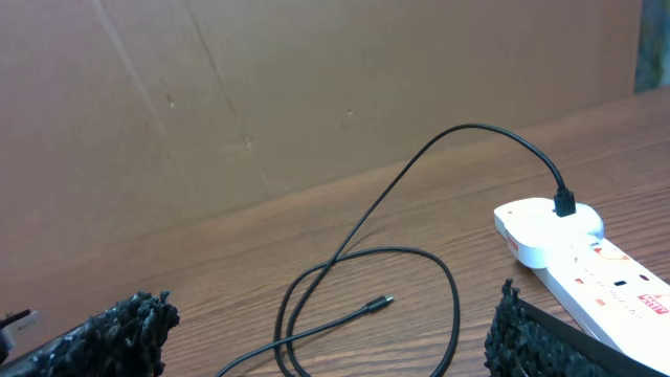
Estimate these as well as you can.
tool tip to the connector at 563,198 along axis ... 0.177 m
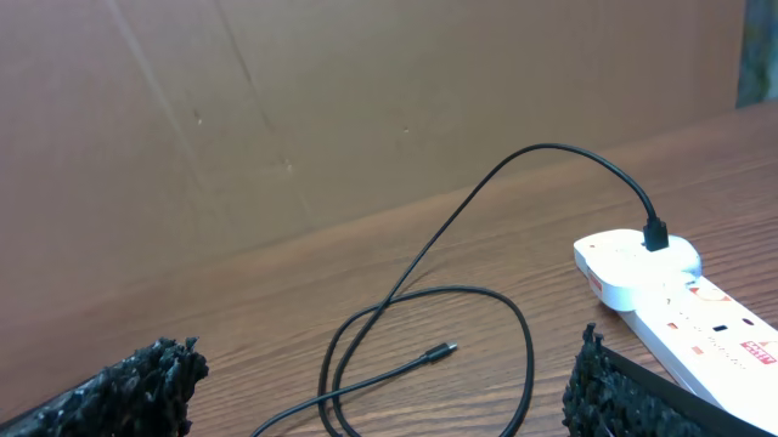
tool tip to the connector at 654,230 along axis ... 0.177 m
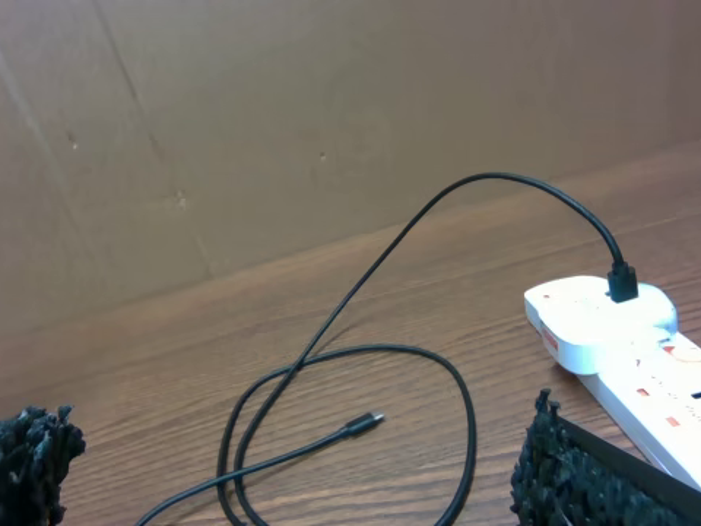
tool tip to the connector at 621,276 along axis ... 0.177 m
